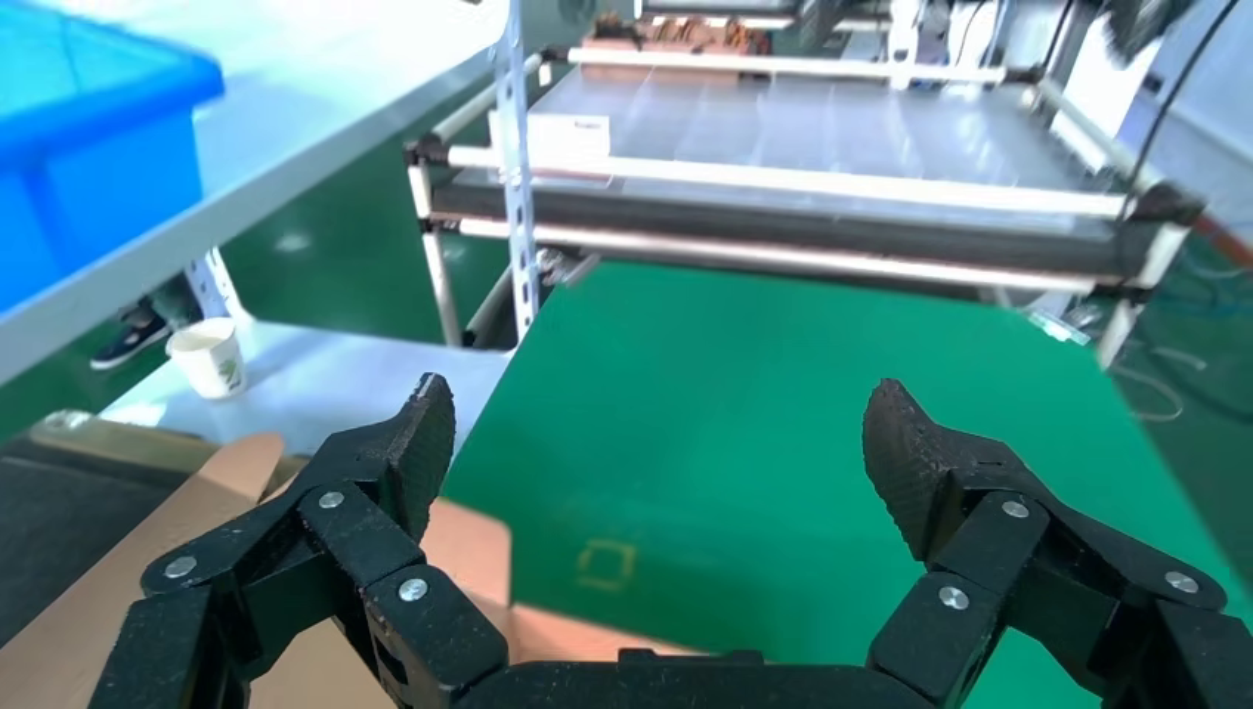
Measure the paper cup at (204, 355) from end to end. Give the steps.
Real size ≈ 9.4 cm
Edge pixels: (196, 322), (215, 398)
Size in pixels = √((215 − 196)² + (398 − 322)²) = 78 px
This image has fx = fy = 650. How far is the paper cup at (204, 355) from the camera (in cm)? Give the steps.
Depth = focal length × real size / size in pixels = 650 × 9.4 / 78 = 78.3 cm
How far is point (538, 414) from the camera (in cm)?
57.1
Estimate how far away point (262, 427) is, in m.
0.722
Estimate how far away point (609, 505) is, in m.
0.493
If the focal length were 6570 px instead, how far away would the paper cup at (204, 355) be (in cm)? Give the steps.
Depth = focal length × real size / size in pixels = 6570 × 9.4 / 78 = 791.8 cm
